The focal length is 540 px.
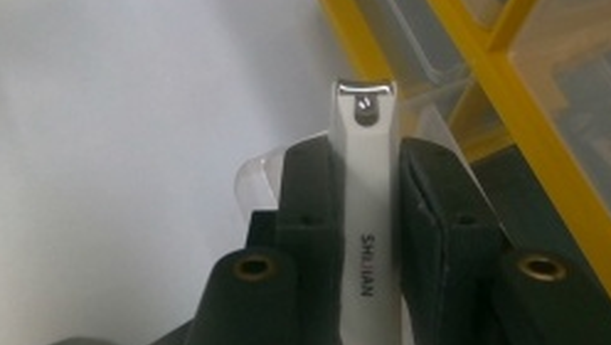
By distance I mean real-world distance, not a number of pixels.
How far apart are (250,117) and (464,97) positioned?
13.8 cm

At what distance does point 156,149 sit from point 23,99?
8.7 cm

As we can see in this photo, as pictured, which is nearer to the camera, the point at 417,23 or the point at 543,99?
the point at 543,99

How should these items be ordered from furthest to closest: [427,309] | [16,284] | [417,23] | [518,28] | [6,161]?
[6,161] > [16,284] > [417,23] > [518,28] > [427,309]

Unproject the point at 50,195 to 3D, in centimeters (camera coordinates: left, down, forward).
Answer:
(13.7, 1.2, 29.1)

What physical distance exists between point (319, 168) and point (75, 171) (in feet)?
0.814

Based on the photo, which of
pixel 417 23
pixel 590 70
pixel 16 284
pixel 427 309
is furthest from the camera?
pixel 16 284

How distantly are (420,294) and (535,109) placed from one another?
0.398ft

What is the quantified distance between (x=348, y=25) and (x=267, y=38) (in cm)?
5.5

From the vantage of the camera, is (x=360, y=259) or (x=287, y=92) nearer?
(x=360, y=259)

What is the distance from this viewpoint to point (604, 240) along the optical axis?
0.163 meters

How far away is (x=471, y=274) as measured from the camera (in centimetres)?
7.3

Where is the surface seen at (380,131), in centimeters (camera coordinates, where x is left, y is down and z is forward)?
(-1.2, -0.6, 8.3)

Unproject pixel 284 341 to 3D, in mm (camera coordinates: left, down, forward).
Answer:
(2, 18, 57)

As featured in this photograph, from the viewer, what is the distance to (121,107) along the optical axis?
312 mm

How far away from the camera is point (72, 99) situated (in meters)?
0.314

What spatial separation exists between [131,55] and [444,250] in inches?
11.57

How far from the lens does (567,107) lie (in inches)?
6.56

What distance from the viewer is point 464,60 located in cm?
20.0

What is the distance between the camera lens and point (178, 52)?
327 millimetres

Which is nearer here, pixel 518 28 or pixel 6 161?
pixel 518 28

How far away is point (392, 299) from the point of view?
0.089 m

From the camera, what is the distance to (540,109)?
0.584ft
